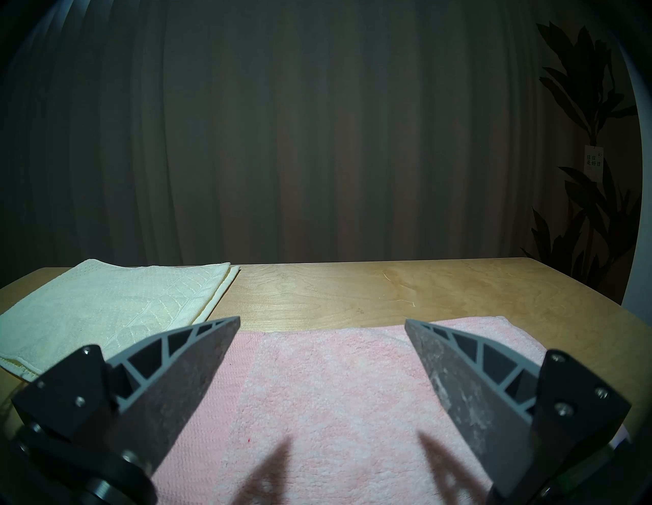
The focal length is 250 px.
[request] Does the spot at 167,325 lie beyond 40 centimeters of the camera? (yes/no)
[reply] No.
[request] does the camera sit more than 20 centimeters from the spot at 420,451
(yes/no)
[reply] No.
[request] Is the spot at 225,462 nearer the camera than the spot at 78,287, or is it the reverse?
[reply] The spot at 225,462.
[request] Work out how far the spot at 113,126 is from the spot at 420,451.
[reply] 138.2 centimeters.
[request] Camera-to-spot at 435,306 range?
[reply] 31.7 centimeters.
[request] What's the distance to the spot at 113,126 from the camera position?
[reply] 89.1 centimeters.
